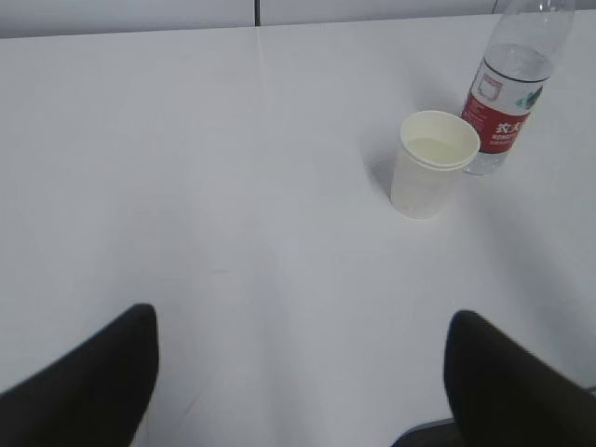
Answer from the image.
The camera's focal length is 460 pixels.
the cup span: 10.5 cm.
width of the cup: 5.9 cm.
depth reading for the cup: 40.5 cm.
